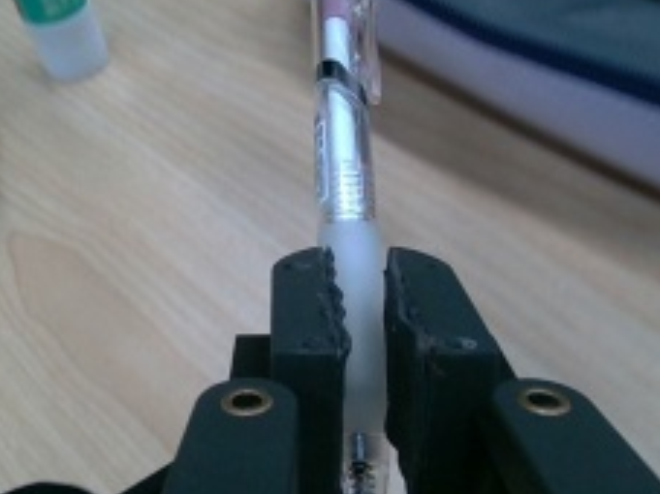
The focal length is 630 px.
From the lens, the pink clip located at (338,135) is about 123 mm away.
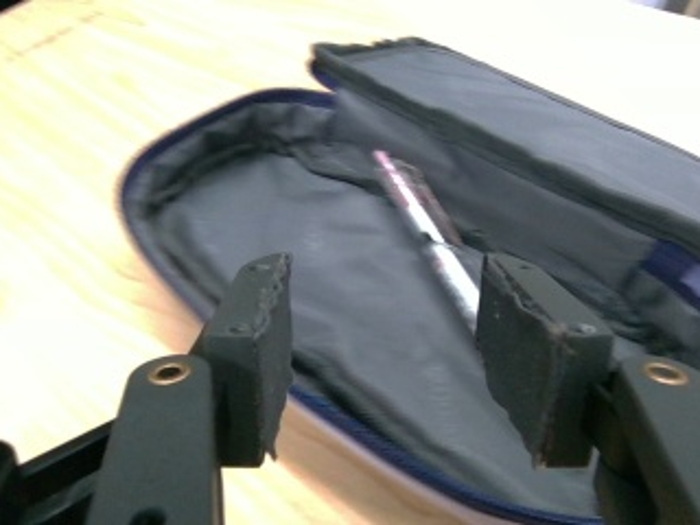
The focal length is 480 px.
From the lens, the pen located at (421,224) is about 197 mm away.
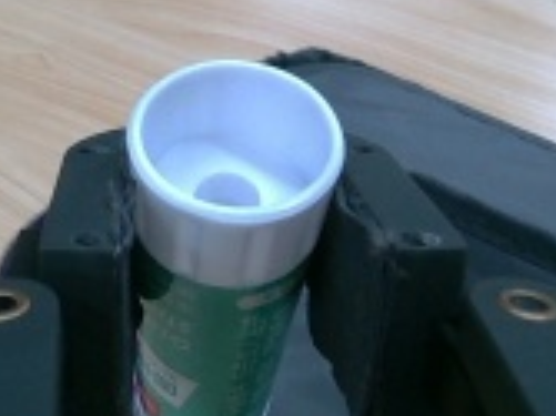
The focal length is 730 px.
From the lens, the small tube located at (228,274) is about 79 mm away.
